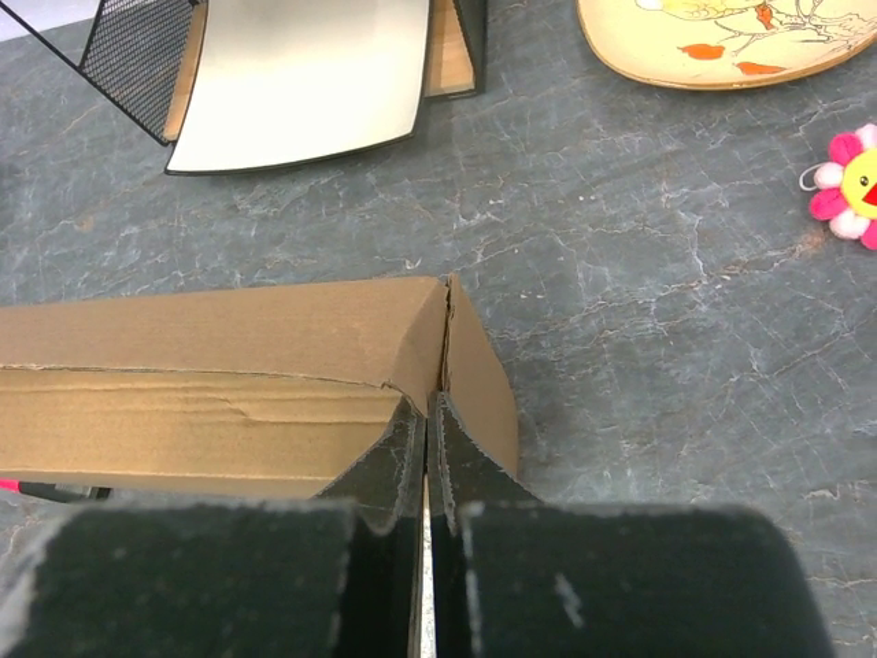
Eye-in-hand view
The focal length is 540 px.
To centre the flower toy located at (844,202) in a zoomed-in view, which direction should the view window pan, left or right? Right
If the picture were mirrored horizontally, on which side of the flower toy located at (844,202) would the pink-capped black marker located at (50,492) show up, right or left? Right
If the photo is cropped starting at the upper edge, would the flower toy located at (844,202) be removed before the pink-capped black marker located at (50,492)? Yes
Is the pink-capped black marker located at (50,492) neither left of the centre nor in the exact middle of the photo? No
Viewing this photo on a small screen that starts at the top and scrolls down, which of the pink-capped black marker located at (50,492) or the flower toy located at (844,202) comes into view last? The pink-capped black marker
